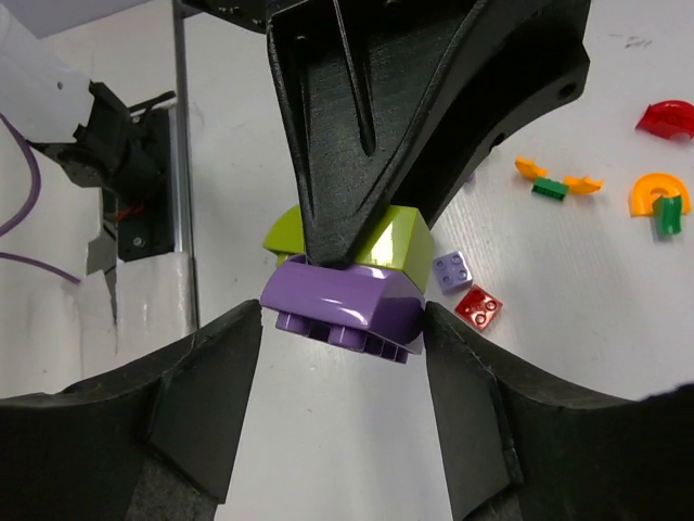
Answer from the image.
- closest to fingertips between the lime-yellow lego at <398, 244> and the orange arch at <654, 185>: the lime-yellow lego
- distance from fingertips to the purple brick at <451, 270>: 271 mm
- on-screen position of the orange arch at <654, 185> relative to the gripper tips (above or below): above
